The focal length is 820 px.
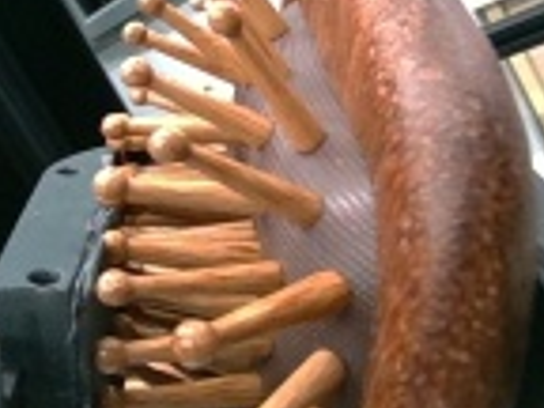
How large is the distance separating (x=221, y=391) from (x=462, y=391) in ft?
0.10

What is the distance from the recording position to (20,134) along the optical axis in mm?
1415

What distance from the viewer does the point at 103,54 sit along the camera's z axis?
1.61m

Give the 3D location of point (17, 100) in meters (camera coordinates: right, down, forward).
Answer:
(-0.450, -0.183, 1.408)

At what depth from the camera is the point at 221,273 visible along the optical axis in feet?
0.30

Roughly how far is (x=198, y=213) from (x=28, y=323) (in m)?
0.03

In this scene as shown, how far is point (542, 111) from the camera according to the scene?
4.412 feet

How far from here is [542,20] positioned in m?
0.96

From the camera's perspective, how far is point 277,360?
0.09 meters

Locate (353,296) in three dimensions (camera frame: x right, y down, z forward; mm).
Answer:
(8, 9, 84)

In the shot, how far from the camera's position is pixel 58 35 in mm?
1417

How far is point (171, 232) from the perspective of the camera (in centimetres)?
9.8

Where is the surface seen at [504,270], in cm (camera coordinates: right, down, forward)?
(1.9, 0.5, 7.1)

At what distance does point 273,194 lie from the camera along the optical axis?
91 millimetres
